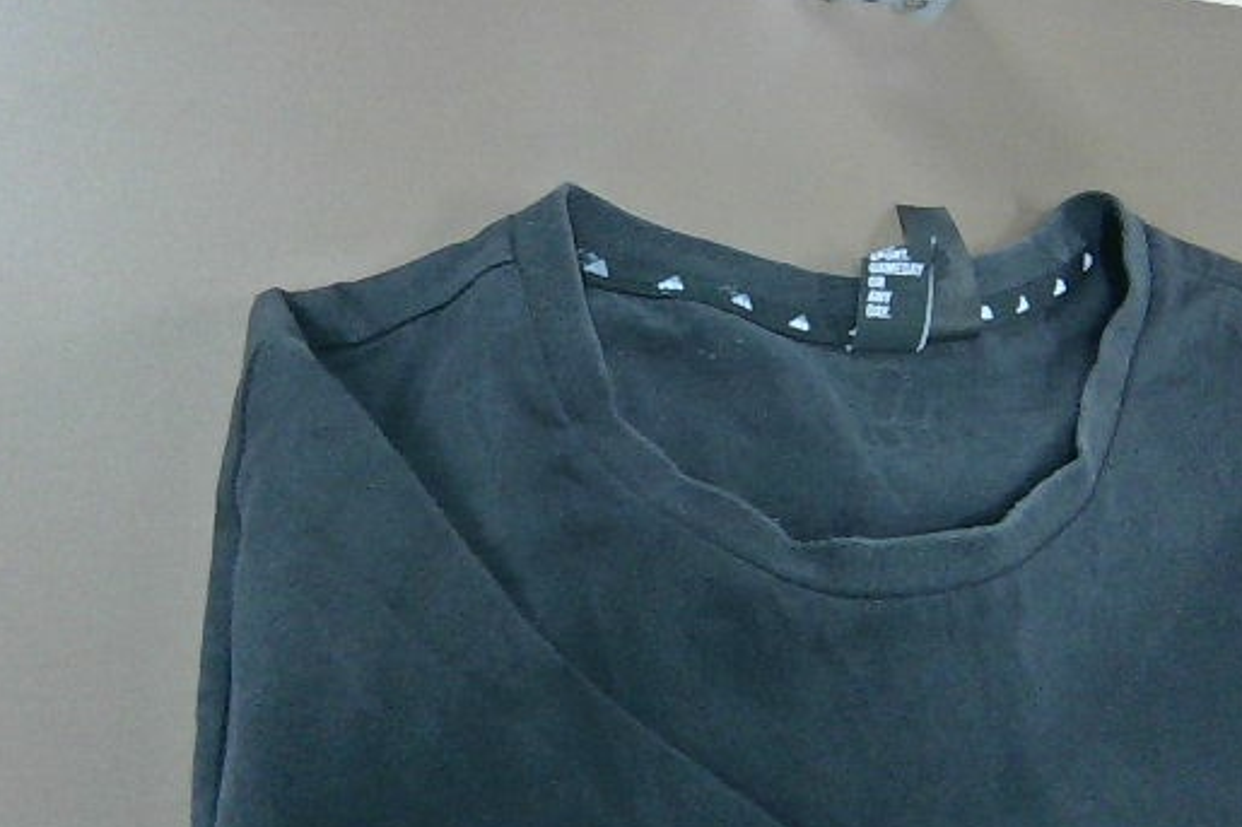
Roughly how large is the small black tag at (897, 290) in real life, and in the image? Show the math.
Real size ≈ 2.9 cm
Edge pixels: (888, 349), (904, 249)
Size in pixels = √((904 - 888)² + (349 - 249)²) = 101 px
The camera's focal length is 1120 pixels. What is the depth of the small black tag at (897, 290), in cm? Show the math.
Depth = focal length · real size / size in pixels = 1120 · 2.9 / 101 = 32.2 cm
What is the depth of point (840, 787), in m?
0.274
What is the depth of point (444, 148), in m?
0.310
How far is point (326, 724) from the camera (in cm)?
23.0
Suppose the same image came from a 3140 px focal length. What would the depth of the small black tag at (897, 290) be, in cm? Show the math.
Depth = focal length · real size / size in pixels = 3140 · 2.9 / 101 = 90.2 cm
